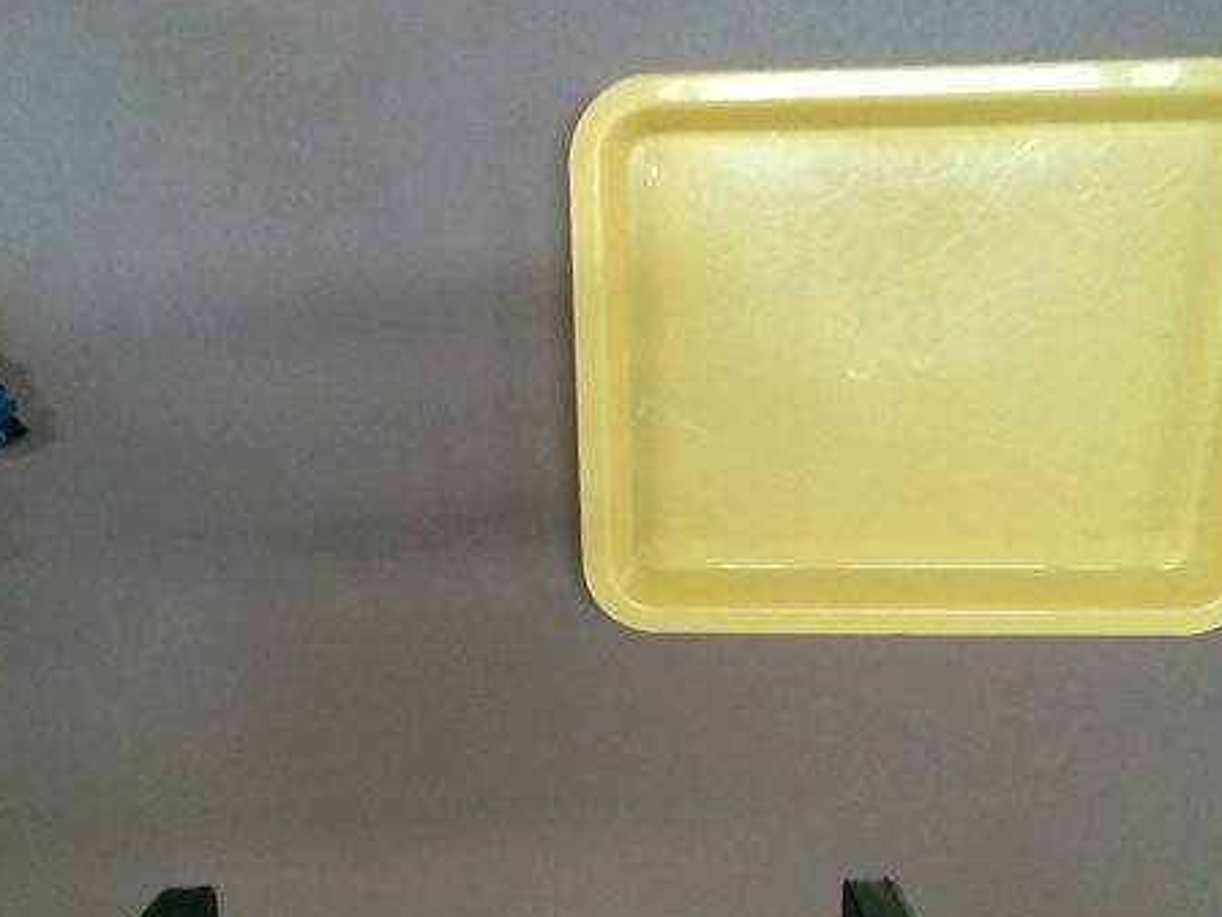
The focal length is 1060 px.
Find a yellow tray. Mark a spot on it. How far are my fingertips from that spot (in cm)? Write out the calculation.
Where the fingertips would meet: pixel (533, 902), depth ≈ 16.4 cm
Yellow tray: pixel (945, 342), depth ≈ 50.5 cm
Ahead = object depth − fingertip depth = 50.5 − 16.4 = 34.1 cm
Right of the fingertips ≈ 17.4 cm
Down from the fingertips ≈ -14.4 cm
Total distance = √(ahead² + right² + down²) = √(34.1² + 17.4² + (-14.4)²) = 40.9 cm
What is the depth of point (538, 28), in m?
0.473
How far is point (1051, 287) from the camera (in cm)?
49.3
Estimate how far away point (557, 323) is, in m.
0.515
